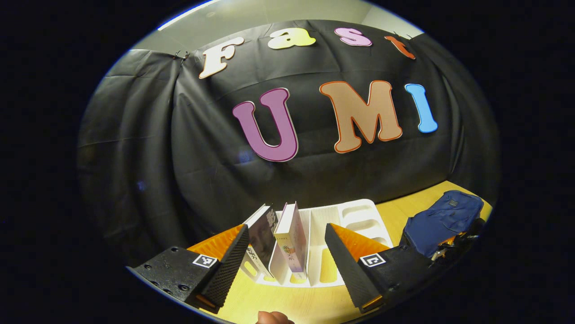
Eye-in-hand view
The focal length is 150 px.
<question>Estimate the true distance between the dark-covered book seen at [262, 236] and the pale book seen at [291, 239]. Report lengths in millimeters.</question>
<answer>~103mm</answer>
<question>If I drew a straight line from the white slotted bookshelf seen at [354, 216] to the spot at [191, 116], how long would it be, in millimeters?</question>
<answer>~788mm</answer>
<question>Am I right that the spot at [294, 78] is closer to the camera than the white slotted bookshelf seen at [354, 216], or not?</question>
<answer>No</answer>
<question>From this vantage point, how far off is the pale book seen at [291, 239], in millimeters?</question>
<answer>~220mm</answer>
<question>distance camera the dark-covered book seen at [262, 236]
Report lengths in millimeters.</question>
<answer>~289mm</answer>
<question>Less than 990mm from the camera: is that where the spot at [195, 219] is?</question>
<answer>Yes</answer>
